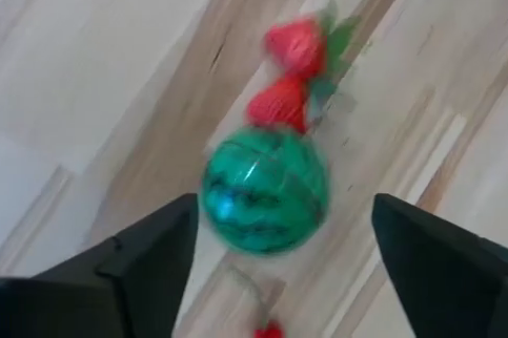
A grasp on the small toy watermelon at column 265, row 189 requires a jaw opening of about 5.6 centimeters.
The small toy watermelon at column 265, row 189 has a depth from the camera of 13.8 centimeters.
